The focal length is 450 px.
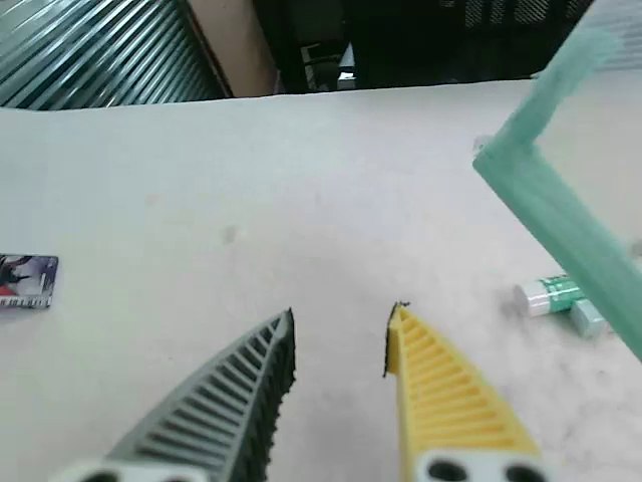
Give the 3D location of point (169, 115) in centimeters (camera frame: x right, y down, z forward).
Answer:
(-15.8, -12.8, 47.2)

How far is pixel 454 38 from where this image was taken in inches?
21.99

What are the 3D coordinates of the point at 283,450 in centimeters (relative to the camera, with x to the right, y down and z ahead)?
(-1.9, 10.6, 23.0)

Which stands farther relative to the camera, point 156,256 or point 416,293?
point 156,256

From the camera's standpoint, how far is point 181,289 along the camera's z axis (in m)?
0.313

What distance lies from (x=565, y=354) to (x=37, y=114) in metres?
0.547

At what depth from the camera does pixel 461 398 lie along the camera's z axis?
3.85 inches

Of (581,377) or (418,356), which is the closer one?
(418,356)

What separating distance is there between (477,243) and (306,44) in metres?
1.476

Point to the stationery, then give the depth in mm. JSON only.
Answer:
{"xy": [554, 293], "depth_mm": 254}

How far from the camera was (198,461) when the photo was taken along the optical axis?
80 millimetres

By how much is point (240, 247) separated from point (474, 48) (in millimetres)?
419

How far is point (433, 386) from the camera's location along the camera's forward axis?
0.336 ft

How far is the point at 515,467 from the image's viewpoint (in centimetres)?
7.6

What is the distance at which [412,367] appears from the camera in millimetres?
110

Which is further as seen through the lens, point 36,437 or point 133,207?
point 133,207

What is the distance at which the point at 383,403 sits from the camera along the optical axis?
0.240 metres

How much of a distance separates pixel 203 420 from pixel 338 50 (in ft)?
5.509
